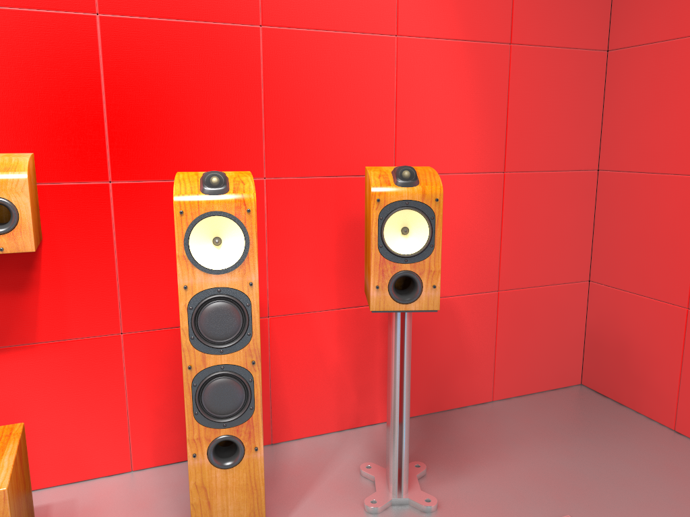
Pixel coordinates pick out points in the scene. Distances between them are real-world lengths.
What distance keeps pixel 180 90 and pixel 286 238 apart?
0.61 metres

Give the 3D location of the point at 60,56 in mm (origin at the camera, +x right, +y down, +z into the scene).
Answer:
(-840, -597, 1768)

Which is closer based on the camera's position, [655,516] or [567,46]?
[655,516]

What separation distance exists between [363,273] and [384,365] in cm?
40

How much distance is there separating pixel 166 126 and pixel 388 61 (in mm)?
822

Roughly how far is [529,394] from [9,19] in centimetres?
243

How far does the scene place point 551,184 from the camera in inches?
99.9

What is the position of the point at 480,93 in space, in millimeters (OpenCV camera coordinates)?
(529, -645, 2330)

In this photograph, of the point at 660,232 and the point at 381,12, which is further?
the point at 660,232

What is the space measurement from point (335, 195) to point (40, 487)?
140 centimetres

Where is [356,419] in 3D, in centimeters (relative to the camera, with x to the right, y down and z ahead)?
(5, 64, 238)

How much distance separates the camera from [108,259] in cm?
192

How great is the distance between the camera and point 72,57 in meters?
1.78

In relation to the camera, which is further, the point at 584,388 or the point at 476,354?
the point at 584,388

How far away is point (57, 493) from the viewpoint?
195cm

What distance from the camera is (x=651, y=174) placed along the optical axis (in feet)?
7.79

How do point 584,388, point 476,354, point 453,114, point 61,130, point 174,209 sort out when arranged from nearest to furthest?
point 174,209
point 61,130
point 453,114
point 476,354
point 584,388

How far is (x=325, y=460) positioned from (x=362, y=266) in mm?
721

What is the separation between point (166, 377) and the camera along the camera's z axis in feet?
6.75

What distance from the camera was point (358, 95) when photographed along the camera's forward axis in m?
2.14

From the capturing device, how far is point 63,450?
197cm

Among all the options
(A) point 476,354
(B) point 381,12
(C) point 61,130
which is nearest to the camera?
(C) point 61,130

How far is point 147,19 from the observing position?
1838mm
